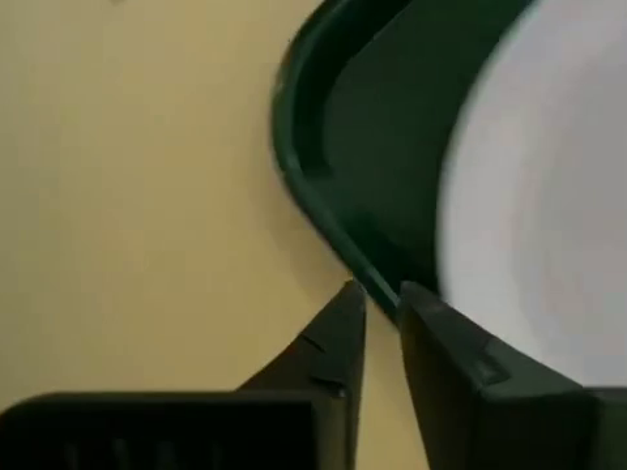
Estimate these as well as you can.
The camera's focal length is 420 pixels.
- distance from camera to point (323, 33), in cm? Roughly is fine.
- 18 centimeters
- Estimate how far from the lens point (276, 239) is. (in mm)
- 216 millimeters
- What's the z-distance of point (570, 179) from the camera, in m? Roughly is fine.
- 0.17 meters
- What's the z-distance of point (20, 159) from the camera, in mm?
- 267 millimeters
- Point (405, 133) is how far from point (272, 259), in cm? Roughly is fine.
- 9 centimeters
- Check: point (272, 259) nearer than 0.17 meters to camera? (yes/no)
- no
